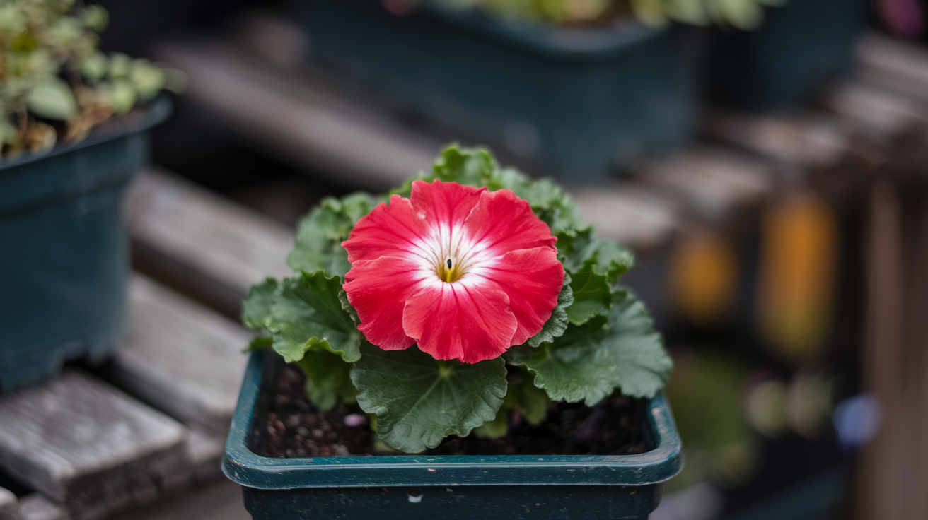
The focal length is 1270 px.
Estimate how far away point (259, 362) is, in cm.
35.3
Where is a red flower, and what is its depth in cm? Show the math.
Location: (453, 273)
Endpoints: (349, 270), (562, 273)
Span in the image = √((562 - 349)² + (273 - 270)²) = 213 px
Real span ≈ 5.4 cm
Depth = focal length × real span / span in the image = 1270 × 5.4 / 213 = 32.2 cm
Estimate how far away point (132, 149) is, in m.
0.406
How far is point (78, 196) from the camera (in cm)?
39.6
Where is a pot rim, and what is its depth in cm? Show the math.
Location: (442, 465)
Endpoints: (226, 451), (680, 465)
Span in the image = √((680 - 226)² + (465 - 451)²) = 454 px
Real span ≈ 11.3 cm
Depth = focal length × real span / span in the image = 1270 × 11.3 / 454 = 31.6 cm
